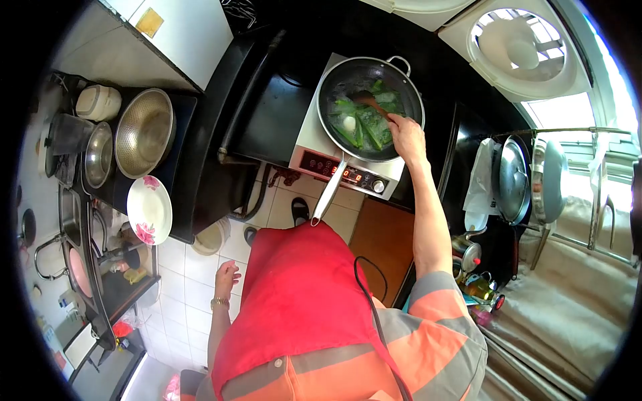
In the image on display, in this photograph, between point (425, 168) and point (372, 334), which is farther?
point (425, 168)

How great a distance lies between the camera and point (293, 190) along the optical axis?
1354mm

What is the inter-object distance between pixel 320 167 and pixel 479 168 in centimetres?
59.4

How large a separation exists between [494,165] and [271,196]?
4.184 ft

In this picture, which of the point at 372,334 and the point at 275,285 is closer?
the point at 372,334

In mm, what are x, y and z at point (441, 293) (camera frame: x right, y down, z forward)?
(168, 133, 265)

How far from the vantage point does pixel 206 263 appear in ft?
4.31

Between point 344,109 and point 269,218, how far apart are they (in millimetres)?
980

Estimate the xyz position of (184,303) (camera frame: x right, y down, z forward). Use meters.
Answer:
(-1.289, 0.842, 1.304)

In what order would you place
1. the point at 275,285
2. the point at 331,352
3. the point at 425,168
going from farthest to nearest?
the point at 425,168
the point at 275,285
the point at 331,352

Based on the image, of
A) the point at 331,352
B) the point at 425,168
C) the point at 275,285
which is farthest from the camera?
the point at 425,168

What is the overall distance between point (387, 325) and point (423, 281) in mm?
137

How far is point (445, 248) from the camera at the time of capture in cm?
37.3

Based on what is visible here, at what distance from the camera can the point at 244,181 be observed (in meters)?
1.22

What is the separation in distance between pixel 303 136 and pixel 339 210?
794 mm

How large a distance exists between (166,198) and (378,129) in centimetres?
65.7

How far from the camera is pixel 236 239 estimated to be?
129.6 cm

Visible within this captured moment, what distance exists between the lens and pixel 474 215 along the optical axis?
0.69 metres

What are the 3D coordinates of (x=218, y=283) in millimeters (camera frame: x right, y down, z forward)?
(-342, 228, 522)

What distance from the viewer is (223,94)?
0.48 m

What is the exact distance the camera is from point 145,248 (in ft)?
3.65

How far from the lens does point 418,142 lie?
0.40m
